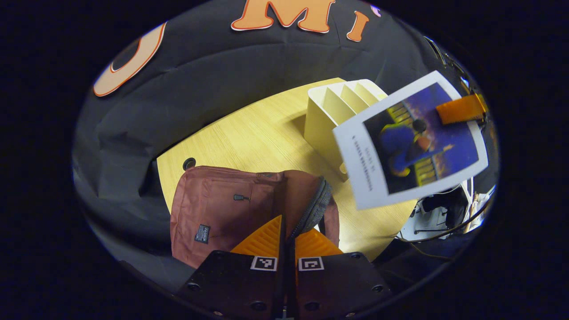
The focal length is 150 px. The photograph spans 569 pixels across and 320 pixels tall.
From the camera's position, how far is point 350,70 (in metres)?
0.632

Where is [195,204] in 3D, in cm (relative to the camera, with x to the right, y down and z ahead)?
(-21.4, 11.6, 28.8)

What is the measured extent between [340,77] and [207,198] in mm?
987

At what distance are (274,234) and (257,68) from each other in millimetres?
505

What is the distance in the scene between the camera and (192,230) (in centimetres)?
25.5

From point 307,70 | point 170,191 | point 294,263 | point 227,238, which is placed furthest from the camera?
point 307,70

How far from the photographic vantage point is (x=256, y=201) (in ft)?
1.035

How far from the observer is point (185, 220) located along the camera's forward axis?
26.4cm

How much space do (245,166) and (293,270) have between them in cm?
38.2

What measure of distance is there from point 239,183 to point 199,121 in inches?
12.87

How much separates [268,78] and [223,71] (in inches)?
7.64

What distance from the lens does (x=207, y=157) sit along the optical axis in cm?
43.0

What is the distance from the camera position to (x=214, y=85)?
0.339 m

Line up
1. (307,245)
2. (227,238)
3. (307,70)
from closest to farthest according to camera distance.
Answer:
1. (307,245)
2. (227,238)
3. (307,70)

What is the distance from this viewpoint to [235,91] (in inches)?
16.78

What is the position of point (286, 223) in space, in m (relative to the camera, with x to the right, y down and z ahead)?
(0.004, 0.065, 0.124)

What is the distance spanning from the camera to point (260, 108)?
1.818 feet

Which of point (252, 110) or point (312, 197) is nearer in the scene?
point (312, 197)

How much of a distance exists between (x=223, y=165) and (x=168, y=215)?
29.7cm

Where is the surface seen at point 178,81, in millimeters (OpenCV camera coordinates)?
(-279, -249, 239)

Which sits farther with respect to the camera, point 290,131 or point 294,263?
point 290,131

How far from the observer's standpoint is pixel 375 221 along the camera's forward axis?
343 millimetres
